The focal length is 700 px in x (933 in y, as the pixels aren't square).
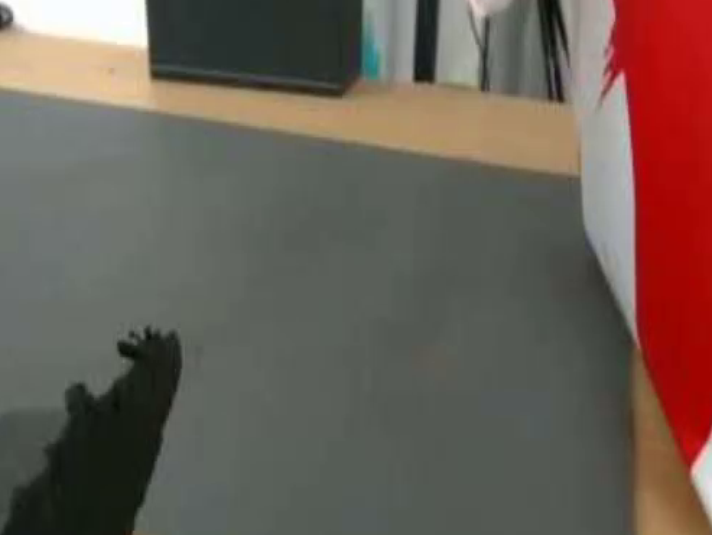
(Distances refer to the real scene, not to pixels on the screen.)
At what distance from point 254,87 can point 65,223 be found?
35.2 cm

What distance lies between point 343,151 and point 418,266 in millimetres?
201

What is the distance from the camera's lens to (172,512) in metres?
0.239

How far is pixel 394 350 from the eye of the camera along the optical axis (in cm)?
32.6

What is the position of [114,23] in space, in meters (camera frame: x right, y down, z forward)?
(-0.311, -0.234, 0.969)

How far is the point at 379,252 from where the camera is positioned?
1.378 feet

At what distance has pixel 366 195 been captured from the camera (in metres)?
0.495

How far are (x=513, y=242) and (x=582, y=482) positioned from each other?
0.653 feet

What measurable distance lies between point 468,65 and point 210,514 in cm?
186.8

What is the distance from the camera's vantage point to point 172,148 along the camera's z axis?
56.9 centimetres

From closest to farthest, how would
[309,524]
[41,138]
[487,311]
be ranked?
[309,524] → [487,311] → [41,138]

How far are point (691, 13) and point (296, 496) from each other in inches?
6.81

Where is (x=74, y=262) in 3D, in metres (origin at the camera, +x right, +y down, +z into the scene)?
(-0.151, -0.001, 0.394)

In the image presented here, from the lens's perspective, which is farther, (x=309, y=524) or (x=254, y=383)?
(x=254, y=383)

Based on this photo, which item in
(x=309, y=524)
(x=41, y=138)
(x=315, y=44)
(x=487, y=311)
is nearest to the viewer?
(x=309, y=524)

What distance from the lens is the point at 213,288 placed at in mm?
373

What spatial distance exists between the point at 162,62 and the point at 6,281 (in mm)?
432

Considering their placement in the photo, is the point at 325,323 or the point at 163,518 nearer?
the point at 163,518

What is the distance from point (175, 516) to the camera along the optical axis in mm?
238

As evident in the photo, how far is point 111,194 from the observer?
479mm

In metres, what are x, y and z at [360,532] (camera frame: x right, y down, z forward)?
(0.002, 0.067, 0.232)

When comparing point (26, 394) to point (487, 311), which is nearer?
point (26, 394)

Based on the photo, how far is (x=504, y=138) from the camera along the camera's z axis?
0.653 metres
